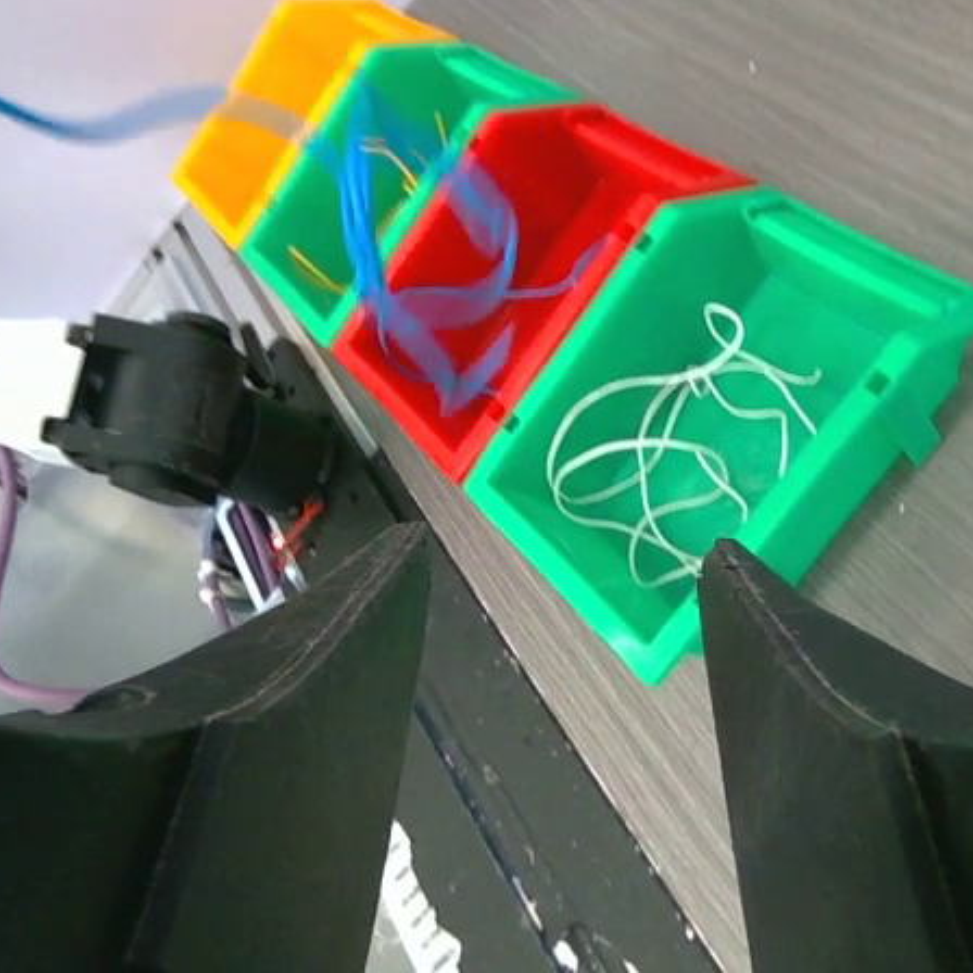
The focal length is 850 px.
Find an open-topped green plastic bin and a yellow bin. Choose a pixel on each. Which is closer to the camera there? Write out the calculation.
Open-topped green plastic bin: pixel (826, 300), depth: about 36.0 cm
Yellow bin: pixel (309, 48), depth: about 55.7 cm
Depths: 36.0 < 55.7
Closer: open-topped green plastic bin
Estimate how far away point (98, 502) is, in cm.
64.0
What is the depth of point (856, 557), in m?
0.333
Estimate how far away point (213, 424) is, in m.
0.409
